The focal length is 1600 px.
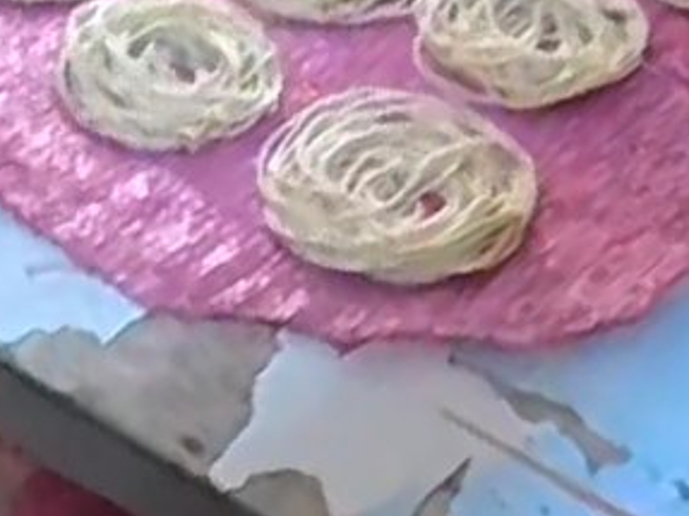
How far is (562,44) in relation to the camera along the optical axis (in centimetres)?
51.9

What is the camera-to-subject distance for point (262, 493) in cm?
40.3

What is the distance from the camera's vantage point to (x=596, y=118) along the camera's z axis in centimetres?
50.3

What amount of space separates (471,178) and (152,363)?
0.113 metres

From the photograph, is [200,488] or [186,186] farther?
[186,186]

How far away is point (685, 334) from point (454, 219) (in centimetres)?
7.2

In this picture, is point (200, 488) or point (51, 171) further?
point (51, 171)

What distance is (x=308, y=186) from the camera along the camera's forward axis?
0.469m

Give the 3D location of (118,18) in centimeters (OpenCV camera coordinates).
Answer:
(-7.4, -7.8, 51.6)

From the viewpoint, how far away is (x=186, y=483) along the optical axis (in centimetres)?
41.0

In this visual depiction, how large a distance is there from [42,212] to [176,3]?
0.309 ft

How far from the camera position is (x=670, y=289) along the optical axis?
17.89 inches

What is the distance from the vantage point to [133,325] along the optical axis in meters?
0.440

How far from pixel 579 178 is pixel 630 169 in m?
0.016

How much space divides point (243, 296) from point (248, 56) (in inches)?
3.85

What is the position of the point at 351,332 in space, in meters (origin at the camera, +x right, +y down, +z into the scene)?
(0.002, 0.020, 0.439)

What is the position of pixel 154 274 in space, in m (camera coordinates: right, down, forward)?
(-0.054, 0.005, 0.451)

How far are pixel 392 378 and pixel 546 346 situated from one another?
0.144 ft

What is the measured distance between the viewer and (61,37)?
51.5 centimetres

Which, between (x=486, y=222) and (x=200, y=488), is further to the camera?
(x=486, y=222)

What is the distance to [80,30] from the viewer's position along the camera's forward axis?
0.515 m
